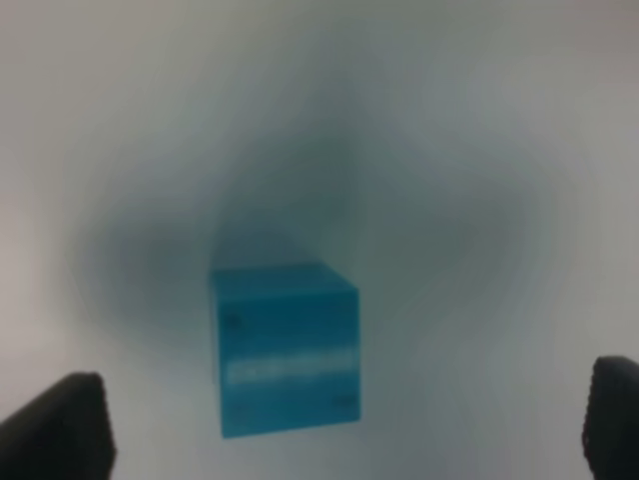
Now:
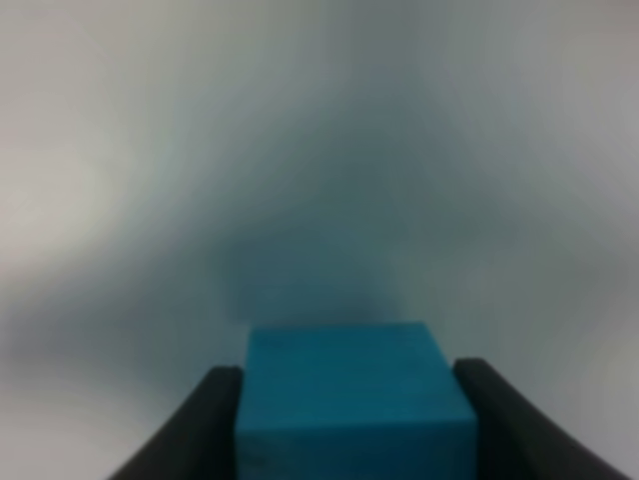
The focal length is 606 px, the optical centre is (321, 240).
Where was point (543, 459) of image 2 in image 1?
on the gripper
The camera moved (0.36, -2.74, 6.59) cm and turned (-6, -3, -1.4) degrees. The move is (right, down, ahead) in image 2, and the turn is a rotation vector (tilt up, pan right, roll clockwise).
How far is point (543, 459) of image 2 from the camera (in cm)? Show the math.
Match in image 1: it moves with the camera, so can't triangulate
Estimated depth ≈ 9.7 cm
